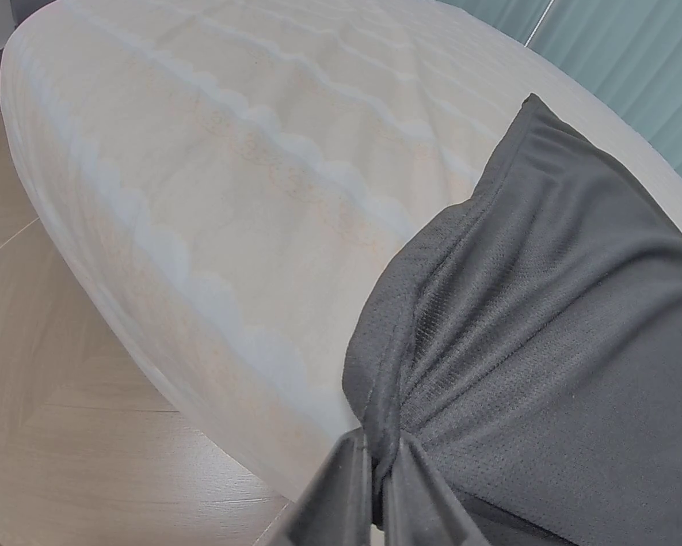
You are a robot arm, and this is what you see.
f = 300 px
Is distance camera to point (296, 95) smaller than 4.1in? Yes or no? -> no
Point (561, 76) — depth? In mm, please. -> 653mm
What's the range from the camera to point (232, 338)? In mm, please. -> 98mm
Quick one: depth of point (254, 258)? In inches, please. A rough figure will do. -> 4in
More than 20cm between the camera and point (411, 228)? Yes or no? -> no
